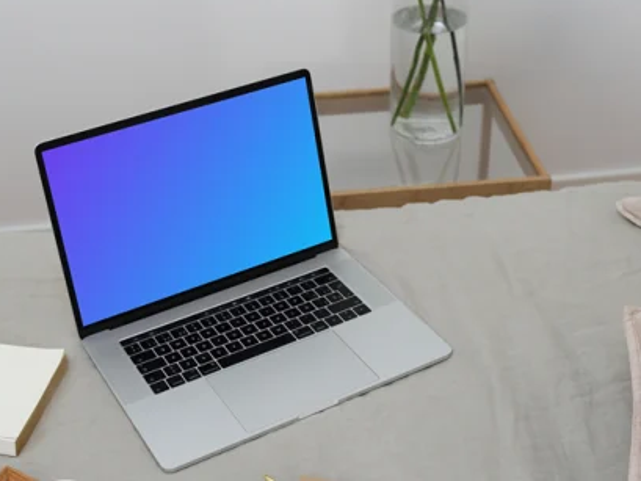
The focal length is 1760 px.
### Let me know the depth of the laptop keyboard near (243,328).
203.9 centimeters

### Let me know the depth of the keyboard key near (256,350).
200.5 centimeters

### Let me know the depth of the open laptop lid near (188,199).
208.0 centimeters

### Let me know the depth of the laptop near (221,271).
210.3 centimeters

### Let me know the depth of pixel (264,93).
210.4 centimeters

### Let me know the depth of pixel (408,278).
210.6 centimeters

